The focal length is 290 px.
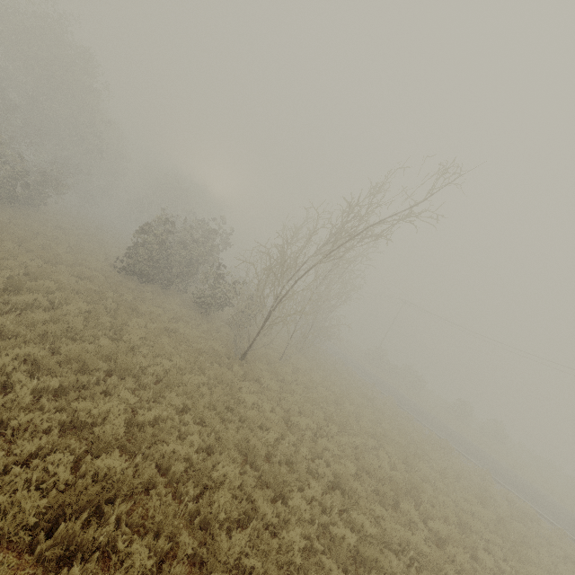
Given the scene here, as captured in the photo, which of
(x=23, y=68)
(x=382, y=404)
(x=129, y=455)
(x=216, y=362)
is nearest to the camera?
(x=129, y=455)

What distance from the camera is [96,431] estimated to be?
5.71 metres

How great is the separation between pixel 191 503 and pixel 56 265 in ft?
49.1

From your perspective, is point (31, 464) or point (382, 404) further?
point (382, 404)

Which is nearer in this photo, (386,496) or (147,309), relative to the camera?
(386,496)

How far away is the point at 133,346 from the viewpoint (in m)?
10.6

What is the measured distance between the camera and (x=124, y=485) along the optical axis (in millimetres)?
4965

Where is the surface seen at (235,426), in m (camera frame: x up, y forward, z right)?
(-4.18, 8.66, -1.56)

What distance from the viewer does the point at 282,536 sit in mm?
5410

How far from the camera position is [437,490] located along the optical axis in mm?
11250

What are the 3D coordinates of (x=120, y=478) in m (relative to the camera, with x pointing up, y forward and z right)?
(-3.30, 4.97, -2.88)

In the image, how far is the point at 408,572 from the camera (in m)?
6.56

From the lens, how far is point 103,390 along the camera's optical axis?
24.9ft

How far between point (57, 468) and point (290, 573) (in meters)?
4.58

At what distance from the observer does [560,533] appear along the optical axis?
525 inches

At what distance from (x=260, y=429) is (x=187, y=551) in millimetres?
4470

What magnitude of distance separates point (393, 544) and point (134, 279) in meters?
19.7

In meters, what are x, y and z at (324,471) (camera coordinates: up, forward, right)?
(-5.44, 8.52, 1.10)

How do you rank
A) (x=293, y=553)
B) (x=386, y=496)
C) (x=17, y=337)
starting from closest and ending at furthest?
(x=293, y=553), (x=17, y=337), (x=386, y=496)

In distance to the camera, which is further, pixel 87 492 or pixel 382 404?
pixel 382 404
